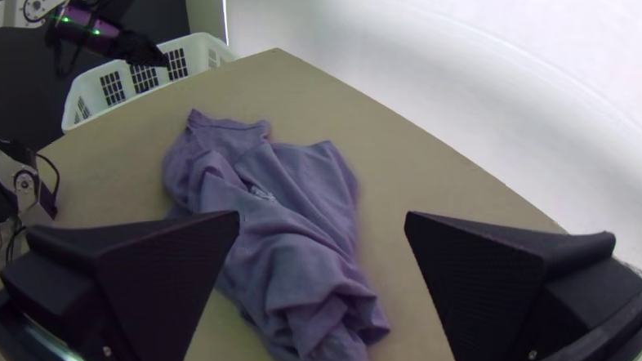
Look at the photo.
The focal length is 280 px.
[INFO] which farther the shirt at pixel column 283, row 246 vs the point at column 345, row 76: point at column 345, row 76
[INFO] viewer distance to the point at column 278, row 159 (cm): 38.6
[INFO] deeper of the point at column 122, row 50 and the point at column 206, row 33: point at column 206, row 33
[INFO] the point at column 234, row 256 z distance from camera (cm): 24.9
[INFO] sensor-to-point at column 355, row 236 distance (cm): 34.6
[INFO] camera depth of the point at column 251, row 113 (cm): 51.3
